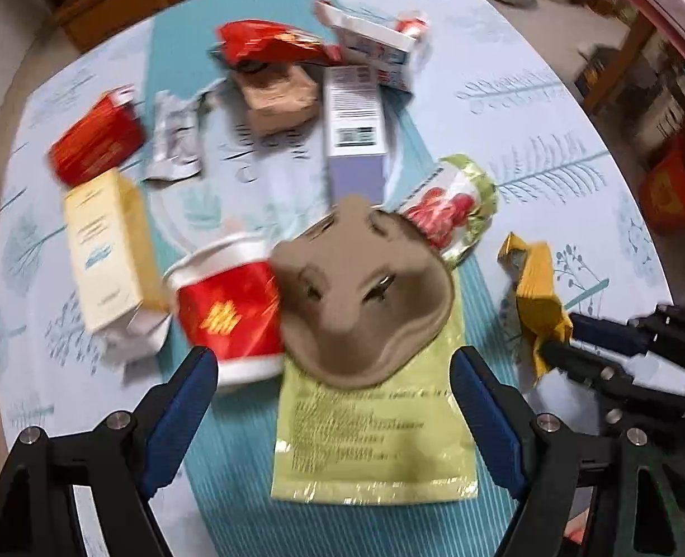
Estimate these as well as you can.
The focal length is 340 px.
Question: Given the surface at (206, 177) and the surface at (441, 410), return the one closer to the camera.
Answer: the surface at (441, 410)

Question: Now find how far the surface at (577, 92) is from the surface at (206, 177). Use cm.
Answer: about 148.7cm

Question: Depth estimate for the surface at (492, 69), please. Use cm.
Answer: about 25.2cm

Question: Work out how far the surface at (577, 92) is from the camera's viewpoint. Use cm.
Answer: about 101.4cm

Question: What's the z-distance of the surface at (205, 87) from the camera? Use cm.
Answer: about 26.2cm

